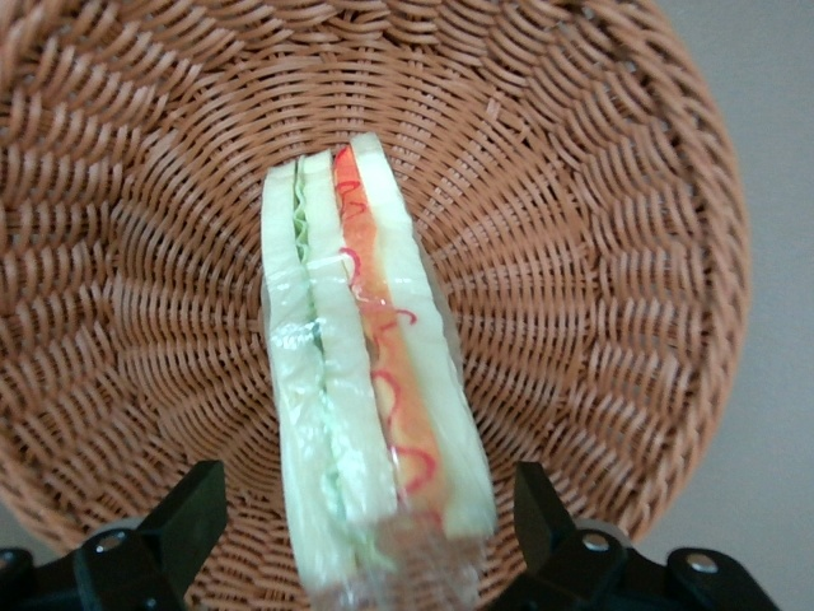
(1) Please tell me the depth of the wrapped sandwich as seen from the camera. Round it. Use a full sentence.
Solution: The wrapped sandwich is at a depth of 12 centimetres.
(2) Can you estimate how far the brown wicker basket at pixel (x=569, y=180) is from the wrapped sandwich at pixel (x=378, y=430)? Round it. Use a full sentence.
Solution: A straight line from the wrapped sandwich at pixel (x=378, y=430) to the brown wicker basket at pixel (x=569, y=180) would be 14 centimetres long.
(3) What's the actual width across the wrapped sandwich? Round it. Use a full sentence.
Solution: To grasp the wrapped sandwich, the gripper must open about 5 centimetres.
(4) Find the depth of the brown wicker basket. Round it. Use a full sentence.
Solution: From the look of it, the brown wicker basket is 21 centimetres from the camera.
